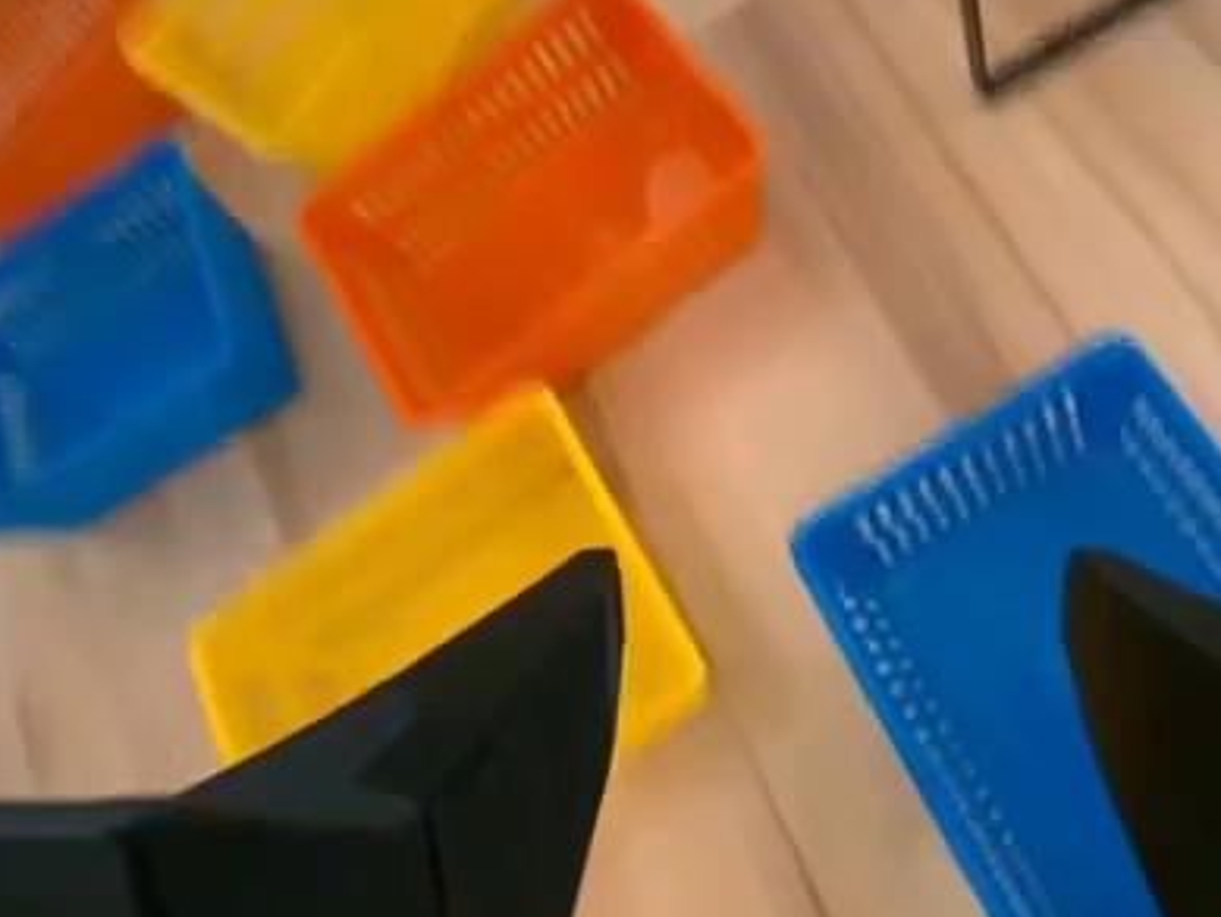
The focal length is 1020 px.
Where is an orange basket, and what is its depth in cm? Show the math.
Position in the image: (550, 202)
Endpoints: (434, 98), (632, 337)
Size in pixels = sqrt((632 - 434)**2 + (337 - 98)**2) = 310 px
True size ~ 11.7 cm
Depth = focal length * true size / size in pixels = 1020 * 11.7 / 310 = 38.5 cm
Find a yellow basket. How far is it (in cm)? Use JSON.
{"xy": [472, 529], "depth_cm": 36.4}
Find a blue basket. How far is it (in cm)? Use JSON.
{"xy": [89, 359], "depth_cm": 46.3}
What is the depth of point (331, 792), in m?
0.058
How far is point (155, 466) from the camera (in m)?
0.418
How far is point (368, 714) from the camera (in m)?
0.068
